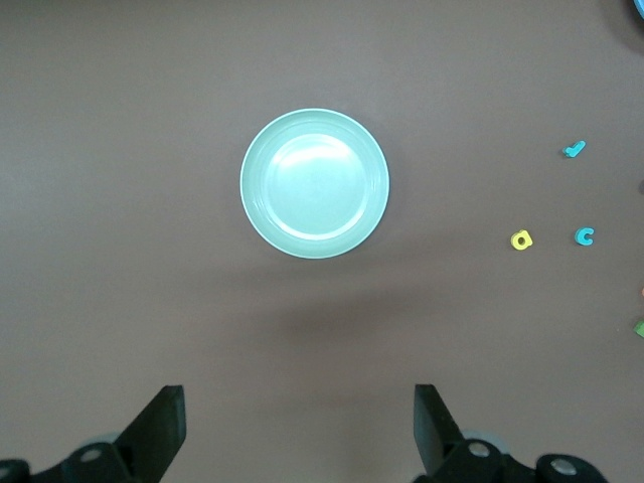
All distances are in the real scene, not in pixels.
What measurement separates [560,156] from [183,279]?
555mm

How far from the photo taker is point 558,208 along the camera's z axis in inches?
21.21

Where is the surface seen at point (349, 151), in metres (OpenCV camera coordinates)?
(0.033, -0.127, 0.524)

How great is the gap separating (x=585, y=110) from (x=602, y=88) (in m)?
0.033

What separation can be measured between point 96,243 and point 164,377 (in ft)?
0.740

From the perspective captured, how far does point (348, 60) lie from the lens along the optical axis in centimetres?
51.0

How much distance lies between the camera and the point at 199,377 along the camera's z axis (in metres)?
0.593

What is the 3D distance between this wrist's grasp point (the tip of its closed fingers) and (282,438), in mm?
507

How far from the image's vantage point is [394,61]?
1.671 feet

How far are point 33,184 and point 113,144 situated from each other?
13.2cm

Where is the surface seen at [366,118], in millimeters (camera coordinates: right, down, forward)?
(56, -171, 523)

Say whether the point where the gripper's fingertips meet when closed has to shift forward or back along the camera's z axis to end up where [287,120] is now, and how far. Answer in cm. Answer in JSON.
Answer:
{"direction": "forward", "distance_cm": 34.4}

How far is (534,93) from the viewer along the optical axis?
1.682 ft

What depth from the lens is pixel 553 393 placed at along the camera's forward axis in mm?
584

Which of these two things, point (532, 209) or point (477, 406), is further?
point (477, 406)

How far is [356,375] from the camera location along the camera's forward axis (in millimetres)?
586

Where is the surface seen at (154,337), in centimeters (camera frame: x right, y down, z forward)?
(-25.6, 13.8, 58.3)

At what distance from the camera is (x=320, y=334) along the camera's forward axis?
0.576 metres

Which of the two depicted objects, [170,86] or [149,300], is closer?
[170,86]

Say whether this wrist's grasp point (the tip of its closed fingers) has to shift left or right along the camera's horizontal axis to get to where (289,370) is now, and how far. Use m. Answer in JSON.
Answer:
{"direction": "left", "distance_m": 0.044}

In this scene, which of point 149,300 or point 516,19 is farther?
point 149,300

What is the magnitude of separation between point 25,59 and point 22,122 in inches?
3.20

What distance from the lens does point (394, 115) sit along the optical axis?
0.521m

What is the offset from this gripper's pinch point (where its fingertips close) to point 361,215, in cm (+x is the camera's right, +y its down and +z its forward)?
(6.0, -10.3, 37.0)

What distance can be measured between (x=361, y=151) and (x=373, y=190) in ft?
0.179
